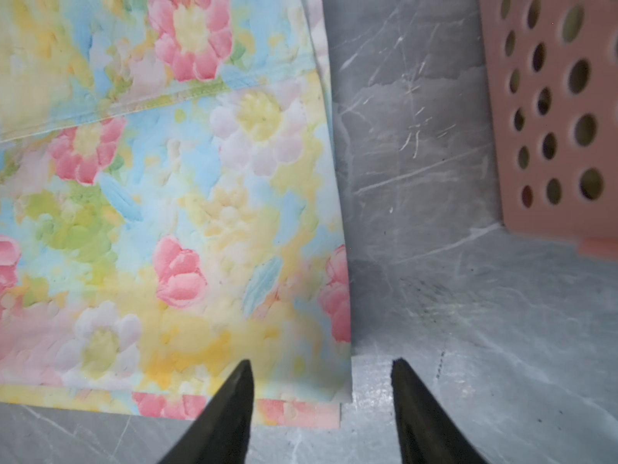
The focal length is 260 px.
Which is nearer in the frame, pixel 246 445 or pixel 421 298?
pixel 246 445

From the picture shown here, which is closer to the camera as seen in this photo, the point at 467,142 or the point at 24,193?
the point at 467,142

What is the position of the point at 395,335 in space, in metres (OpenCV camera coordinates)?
(0.044, 0.049, 0.132)

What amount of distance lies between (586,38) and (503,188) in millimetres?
60

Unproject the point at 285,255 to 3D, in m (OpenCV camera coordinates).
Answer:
(-0.011, 0.010, 0.126)

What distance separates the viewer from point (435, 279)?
128mm

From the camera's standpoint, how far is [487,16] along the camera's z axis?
0.368ft

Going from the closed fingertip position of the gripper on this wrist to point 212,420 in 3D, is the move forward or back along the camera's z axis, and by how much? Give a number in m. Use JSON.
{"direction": "back", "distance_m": 0.026}

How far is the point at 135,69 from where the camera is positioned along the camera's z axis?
141 millimetres

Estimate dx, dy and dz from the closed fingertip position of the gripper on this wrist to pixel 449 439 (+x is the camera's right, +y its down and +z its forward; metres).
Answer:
(0.028, -0.003, -0.036)

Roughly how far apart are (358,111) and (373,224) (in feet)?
0.182

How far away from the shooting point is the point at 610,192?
64 mm

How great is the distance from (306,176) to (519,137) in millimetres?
90

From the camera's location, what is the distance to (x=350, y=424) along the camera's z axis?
13.6cm

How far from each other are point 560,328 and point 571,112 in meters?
0.097

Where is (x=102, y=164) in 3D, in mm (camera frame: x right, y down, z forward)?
(-108, -33, 141)

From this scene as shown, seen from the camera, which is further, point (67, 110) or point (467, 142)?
point (67, 110)

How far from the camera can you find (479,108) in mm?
123

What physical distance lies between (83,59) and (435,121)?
0.630 ft

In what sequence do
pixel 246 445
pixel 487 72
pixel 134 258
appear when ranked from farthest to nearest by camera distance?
pixel 134 258, pixel 487 72, pixel 246 445

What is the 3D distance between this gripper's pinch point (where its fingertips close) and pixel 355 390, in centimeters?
5.3

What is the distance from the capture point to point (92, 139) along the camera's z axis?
145 millimetres

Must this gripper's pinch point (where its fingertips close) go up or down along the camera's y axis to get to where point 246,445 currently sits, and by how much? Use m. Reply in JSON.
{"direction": "down", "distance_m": 0.018}

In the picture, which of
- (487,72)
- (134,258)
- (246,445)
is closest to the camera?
(246,445)

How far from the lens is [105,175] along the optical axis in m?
0.141

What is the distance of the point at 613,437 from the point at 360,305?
0.127 meters

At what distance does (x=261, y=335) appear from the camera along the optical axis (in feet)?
0.411
